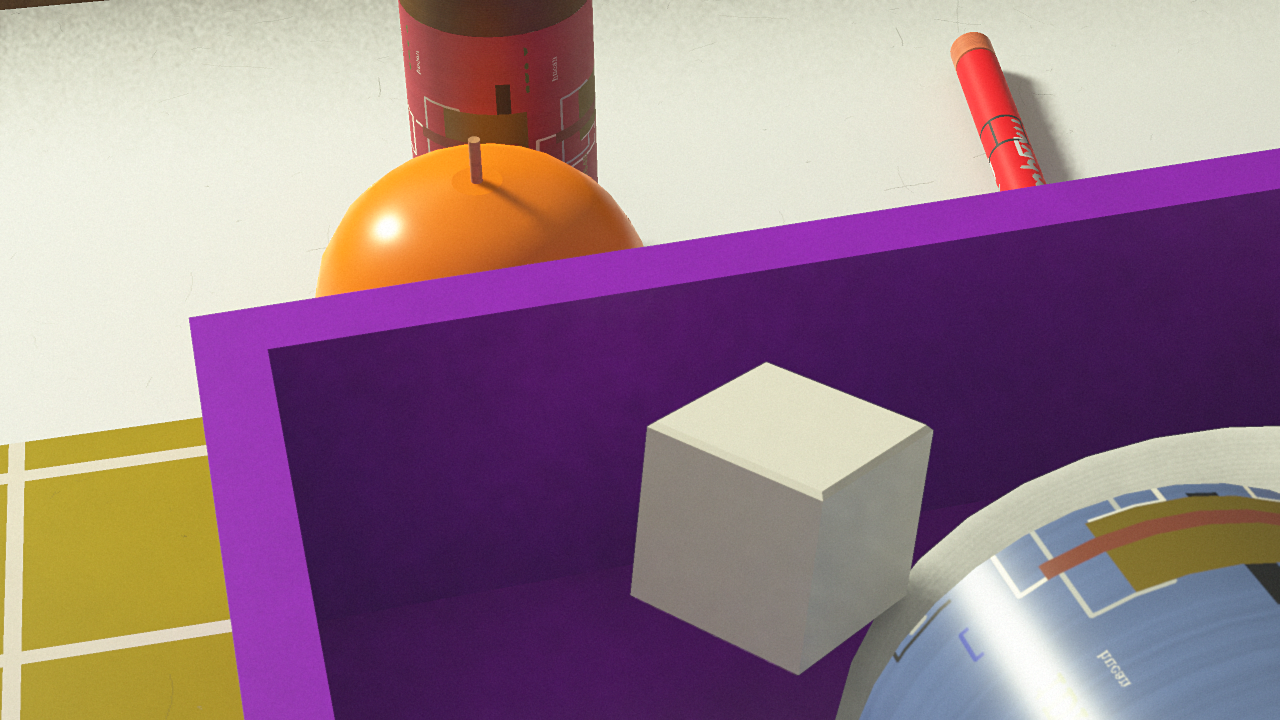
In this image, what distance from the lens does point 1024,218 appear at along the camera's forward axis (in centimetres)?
43.1

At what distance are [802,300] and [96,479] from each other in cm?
16.9

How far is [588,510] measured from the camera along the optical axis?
0.447 m

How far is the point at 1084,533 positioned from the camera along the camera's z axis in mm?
283

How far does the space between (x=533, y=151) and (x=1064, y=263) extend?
11.7 centimetres

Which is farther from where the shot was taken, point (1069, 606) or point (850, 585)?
point (850, 585)

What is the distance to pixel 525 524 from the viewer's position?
44.5 centimetres

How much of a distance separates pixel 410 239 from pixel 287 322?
4.6 centimetres

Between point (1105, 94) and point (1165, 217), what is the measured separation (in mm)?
178

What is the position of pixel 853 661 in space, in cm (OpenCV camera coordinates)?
(3.7, 5.2, 37.5)

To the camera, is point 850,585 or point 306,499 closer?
point 850,585

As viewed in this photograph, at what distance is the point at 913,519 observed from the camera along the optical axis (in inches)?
14.80

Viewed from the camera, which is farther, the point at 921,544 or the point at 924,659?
the point at 921,544

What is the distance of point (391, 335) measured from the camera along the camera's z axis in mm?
407

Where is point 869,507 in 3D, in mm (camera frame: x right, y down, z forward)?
(38, 24, 360)

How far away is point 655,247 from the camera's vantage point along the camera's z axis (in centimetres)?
42.5

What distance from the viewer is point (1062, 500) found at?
0.399 meters

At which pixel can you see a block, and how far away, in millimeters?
[779, 514], 351 millimeters
